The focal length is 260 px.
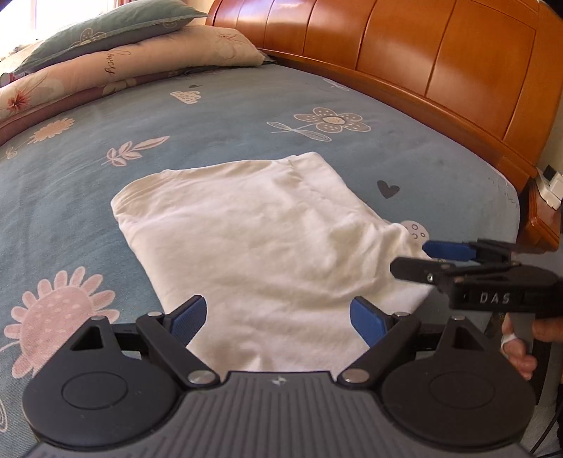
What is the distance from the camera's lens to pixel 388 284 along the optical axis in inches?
8.79

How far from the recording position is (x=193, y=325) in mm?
115

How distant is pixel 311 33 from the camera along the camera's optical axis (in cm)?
76.3

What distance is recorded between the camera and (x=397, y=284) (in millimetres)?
224

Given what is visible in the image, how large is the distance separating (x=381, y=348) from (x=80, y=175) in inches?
17.44

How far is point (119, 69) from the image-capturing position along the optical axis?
0.569 metres

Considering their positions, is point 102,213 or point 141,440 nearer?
point 141,440

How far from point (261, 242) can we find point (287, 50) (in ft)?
3.322

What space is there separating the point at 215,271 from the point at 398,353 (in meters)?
0.160

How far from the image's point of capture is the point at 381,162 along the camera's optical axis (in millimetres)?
403

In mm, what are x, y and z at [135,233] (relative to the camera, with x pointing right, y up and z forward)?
(-134, 5, 219)

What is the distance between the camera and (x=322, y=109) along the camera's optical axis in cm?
55.9

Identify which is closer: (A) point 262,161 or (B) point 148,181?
(B) point 148,181

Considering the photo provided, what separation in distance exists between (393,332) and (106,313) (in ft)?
0.735

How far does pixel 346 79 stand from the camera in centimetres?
74.3

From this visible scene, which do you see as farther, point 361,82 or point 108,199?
point 361,82

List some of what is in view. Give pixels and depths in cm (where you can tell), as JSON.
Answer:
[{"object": "wide bed", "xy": [246, 116], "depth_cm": 48.4}, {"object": "cream pillow", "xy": [147, 60], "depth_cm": 61.6}, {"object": "folded white T-shirt", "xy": [267, 239], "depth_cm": 23.2}, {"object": "wooden nightstand", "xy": [542, 218]}]

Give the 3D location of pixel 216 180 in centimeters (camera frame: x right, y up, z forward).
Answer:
(-7.1, 6.7, 29.1)
